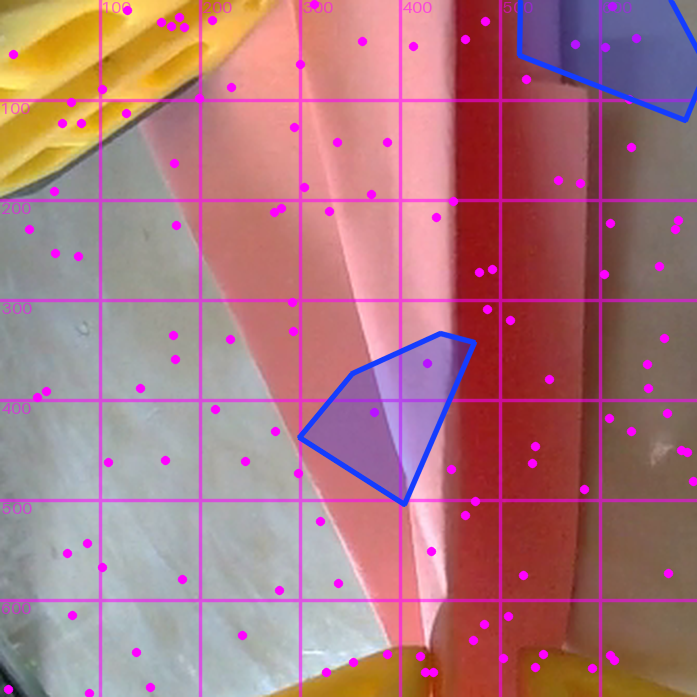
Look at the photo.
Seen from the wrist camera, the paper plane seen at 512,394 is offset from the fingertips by 0.4 cm right.
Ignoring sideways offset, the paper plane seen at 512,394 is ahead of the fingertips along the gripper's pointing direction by 0.8 cm.
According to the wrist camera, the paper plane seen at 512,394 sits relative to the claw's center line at 3.3 cm up.
